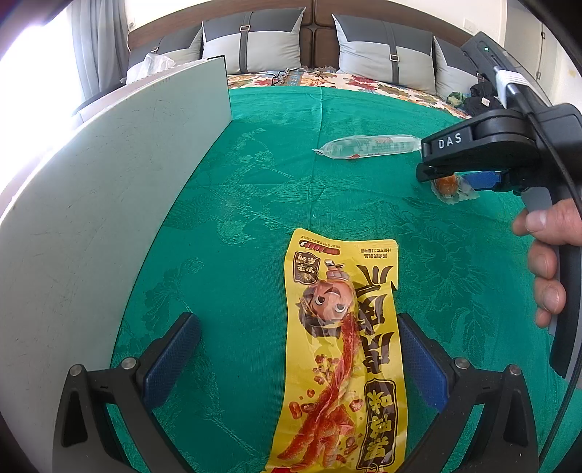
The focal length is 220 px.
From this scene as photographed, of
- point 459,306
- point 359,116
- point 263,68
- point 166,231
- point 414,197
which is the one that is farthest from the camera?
point 263,68

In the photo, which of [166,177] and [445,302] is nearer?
[445,302]

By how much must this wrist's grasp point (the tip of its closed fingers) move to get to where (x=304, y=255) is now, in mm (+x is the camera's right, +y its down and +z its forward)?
(6, -32, 2)

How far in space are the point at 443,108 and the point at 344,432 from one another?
1.057m

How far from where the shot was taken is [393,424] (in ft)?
0.240

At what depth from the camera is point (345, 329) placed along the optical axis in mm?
97

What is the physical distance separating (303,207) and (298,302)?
74 mm

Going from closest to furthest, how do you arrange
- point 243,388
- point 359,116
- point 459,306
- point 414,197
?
point 243,388 → point 459,306 → point 414,197 → point 359,116

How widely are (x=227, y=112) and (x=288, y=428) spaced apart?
0.319 metres

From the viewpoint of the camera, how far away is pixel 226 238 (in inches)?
5.64

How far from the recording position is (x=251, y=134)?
9.19 inches

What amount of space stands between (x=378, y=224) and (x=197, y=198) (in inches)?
5.58

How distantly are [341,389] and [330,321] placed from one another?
3.3 centimetres

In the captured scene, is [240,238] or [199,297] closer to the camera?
[199,297]

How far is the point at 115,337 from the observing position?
0.320ft

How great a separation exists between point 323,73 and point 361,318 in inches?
45.02

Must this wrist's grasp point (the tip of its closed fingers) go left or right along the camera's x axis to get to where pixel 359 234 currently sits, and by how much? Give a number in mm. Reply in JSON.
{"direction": "right", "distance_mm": 43}

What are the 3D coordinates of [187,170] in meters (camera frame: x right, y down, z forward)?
(-0.098, -0.073, 0.179)

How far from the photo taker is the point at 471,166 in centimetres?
11.7

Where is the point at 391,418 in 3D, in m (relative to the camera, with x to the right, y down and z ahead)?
(0.045, 0.077, 0.074)

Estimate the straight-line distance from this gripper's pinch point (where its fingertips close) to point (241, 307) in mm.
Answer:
32

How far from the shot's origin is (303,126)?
0.245 meters

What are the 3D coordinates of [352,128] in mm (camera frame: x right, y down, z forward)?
(74, -154, 247)

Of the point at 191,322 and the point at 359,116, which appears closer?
the point at 191,322

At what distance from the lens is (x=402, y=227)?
0.149m

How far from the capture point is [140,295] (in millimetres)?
117

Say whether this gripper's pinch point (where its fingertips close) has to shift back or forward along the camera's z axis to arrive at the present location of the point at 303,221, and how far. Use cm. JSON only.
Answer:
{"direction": "forward", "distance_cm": 2.2}
